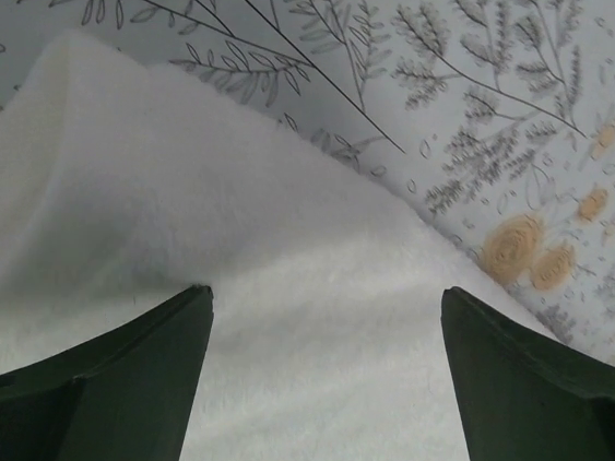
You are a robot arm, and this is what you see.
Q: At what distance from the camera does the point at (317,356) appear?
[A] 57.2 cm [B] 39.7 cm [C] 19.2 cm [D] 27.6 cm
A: C
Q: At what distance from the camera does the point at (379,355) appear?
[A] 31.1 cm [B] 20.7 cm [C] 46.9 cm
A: B
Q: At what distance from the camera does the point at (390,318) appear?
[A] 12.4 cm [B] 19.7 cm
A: B
